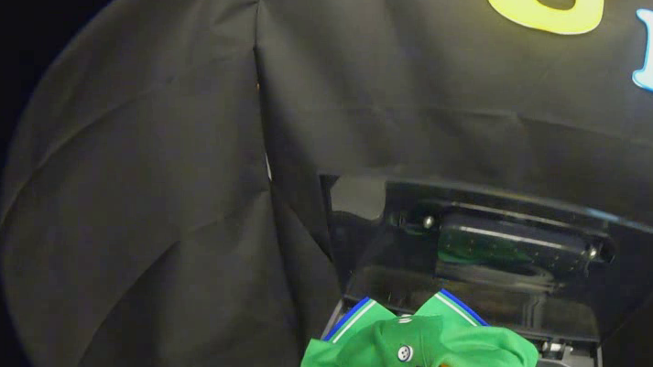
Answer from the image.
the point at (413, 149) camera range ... 27.5 inches
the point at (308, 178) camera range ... 30.0 inches
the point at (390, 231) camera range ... 11.2 inches
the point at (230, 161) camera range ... 26.1 inches
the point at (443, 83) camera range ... 23.9 inches
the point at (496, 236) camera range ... 8.8 inches
